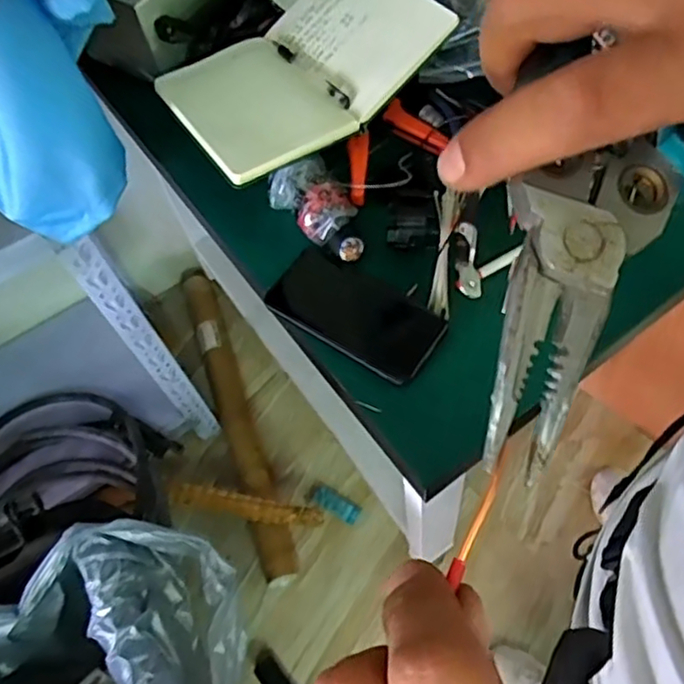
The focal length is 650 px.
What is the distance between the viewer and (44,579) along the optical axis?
830 mm

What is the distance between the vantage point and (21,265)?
821mm

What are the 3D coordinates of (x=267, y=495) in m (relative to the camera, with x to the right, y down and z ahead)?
(-0.144, 0.299, 1.300)

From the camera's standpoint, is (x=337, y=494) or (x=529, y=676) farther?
(x=337, y=494)

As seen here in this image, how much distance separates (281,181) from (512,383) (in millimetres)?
530

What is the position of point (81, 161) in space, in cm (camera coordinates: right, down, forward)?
(-26.5, -18.4, 67.9)

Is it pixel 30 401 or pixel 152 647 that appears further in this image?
pixel 30 401

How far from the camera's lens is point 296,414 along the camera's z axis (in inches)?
57.17

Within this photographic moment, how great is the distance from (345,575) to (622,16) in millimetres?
1211

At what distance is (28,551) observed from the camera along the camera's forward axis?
0.84 meters

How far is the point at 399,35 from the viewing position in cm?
66.6

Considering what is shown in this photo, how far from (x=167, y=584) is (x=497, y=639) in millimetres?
645

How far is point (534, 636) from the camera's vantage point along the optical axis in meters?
1.19

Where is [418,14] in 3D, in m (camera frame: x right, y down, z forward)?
(0.079, -0.336, 0.659)

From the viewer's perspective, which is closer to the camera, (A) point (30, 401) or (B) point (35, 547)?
(B) point (35, 547)

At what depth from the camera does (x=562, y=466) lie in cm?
134.3

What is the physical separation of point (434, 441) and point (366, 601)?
0.68 m

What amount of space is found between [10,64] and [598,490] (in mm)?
1187

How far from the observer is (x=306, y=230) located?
638 mm

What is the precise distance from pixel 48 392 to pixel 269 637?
2.258 ft

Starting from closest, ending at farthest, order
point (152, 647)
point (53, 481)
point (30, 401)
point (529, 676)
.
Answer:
point (152, 647), point (529, 676), point (53, 481), point (30, 401)

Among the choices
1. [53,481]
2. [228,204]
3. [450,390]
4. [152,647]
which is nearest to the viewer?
[450,390]

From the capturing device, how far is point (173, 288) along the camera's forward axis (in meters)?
1.68
